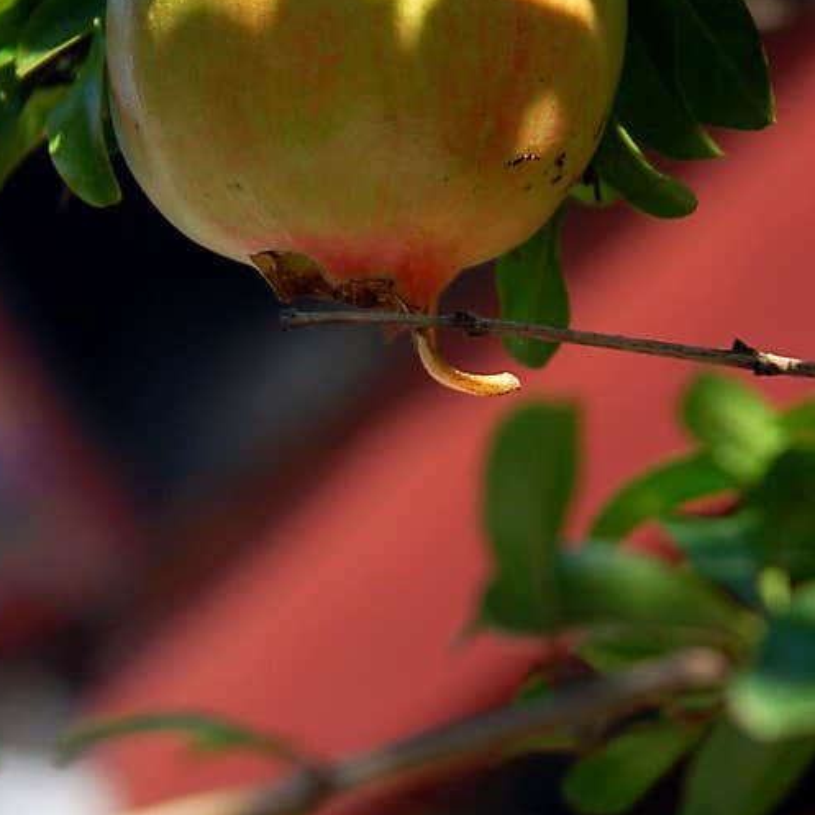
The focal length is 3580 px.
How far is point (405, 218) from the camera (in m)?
0.589
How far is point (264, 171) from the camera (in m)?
0.582
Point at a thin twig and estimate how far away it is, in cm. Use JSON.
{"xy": [228, 810], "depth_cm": 60.7}
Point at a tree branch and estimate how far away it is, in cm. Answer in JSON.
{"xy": [582, 338], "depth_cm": 56.0}
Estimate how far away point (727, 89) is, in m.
0.654
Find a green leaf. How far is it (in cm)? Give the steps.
Pixel: (177, 728)
Endpoints: (61, 735), (299, 751)
Span in the image = √((299 − 61)² + (751 − 735)²) = 239 px
True span ≈ 4.3 cm
Depth = focal length × true span / span in the image = 3580 × 4.3 / 239 = 64.4 cm
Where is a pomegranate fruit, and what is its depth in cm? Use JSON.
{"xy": [363, 45], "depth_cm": 57.1}
